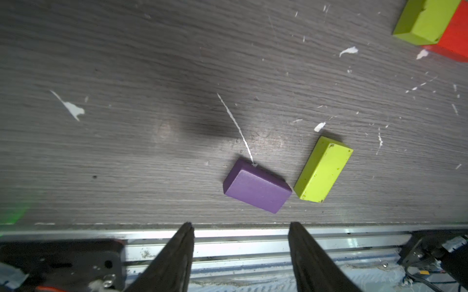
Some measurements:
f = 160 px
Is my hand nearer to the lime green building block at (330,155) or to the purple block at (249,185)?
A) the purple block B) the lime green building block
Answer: A)
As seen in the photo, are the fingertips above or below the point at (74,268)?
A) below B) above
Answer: B)
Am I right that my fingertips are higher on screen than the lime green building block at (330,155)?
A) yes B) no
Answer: B)
